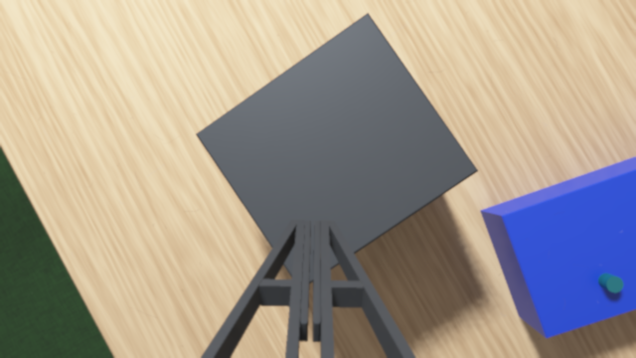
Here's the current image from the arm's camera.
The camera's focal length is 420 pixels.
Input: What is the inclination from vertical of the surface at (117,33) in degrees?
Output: 90
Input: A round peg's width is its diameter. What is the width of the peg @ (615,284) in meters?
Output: 0.007
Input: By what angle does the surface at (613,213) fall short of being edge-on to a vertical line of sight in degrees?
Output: 90
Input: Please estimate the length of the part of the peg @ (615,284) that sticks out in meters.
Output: 0.006
